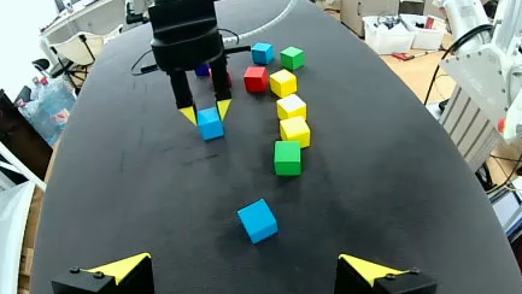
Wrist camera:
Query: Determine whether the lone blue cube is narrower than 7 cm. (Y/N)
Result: Y.
